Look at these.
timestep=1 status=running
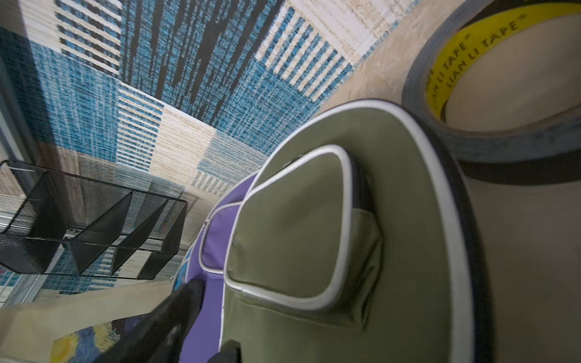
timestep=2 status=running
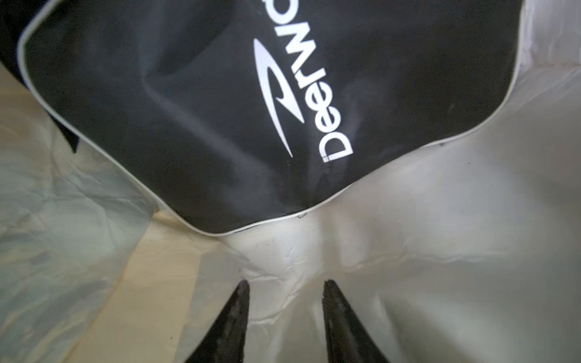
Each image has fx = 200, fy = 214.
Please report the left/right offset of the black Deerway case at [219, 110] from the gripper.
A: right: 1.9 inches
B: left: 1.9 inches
B: left: 1.9 inches
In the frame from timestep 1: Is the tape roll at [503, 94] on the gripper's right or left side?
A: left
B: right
B: right
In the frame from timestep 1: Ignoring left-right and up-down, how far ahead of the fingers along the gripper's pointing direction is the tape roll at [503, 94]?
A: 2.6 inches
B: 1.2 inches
A: 2.6 inches
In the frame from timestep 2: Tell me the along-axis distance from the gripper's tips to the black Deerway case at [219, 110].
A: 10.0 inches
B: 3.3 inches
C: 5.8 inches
B: 3.3 inches
